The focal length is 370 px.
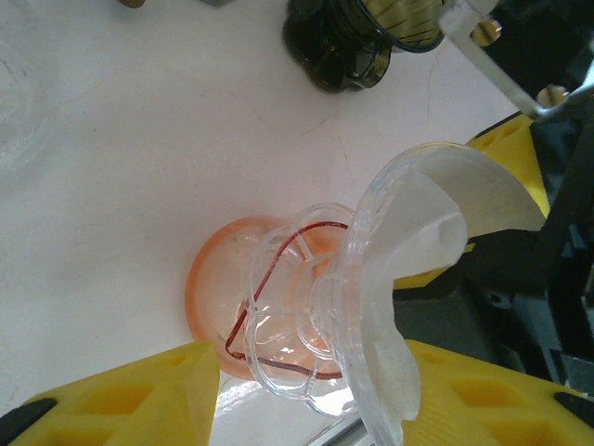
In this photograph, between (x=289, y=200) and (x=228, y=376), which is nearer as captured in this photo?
(x=228, y=376)

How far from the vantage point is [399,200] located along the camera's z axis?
0.345 ft

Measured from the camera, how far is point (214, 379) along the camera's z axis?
9.2 cm

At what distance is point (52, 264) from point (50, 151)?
62 mm

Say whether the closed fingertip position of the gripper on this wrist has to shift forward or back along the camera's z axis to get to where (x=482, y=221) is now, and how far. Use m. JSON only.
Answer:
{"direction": "forward", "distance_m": 0.037}

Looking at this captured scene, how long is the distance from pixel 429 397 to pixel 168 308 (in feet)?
0.604

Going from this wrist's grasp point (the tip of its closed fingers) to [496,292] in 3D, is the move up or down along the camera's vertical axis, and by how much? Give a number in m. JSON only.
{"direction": "up", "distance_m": 0.017}

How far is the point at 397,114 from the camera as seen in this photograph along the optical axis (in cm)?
35.1

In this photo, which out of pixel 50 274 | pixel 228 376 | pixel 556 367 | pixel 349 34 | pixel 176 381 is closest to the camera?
pixel 176 381

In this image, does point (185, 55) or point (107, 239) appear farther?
point (185, 55)

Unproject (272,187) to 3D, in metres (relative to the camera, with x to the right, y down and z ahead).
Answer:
(-0.018, -0.026, 0.268)

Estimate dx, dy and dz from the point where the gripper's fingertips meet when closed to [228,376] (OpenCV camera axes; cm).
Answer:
(-4.5, 6.3, 13.8)

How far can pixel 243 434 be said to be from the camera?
0.231 meters

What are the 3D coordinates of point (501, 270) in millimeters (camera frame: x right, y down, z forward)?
(53, 12, 94)

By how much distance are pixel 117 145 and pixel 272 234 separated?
11.2 cm

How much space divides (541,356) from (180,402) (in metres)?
0.091

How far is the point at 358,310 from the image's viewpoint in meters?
0.091

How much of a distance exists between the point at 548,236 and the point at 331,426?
0.758 ft

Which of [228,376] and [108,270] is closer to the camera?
[108,270]

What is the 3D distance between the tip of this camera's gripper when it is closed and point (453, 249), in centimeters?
5.5

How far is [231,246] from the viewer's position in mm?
242

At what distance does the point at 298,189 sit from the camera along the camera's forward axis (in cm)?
28.0

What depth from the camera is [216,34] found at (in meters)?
0.263

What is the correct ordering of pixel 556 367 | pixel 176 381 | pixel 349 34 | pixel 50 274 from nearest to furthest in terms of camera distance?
pixel 176 381
pixel 556 367
pixel 50 274
pixel 349 34

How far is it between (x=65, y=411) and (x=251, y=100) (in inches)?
9.53

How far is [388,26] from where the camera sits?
30.0 cm

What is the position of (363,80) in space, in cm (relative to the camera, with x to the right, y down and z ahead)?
(4.6, -9.8, 25.2)
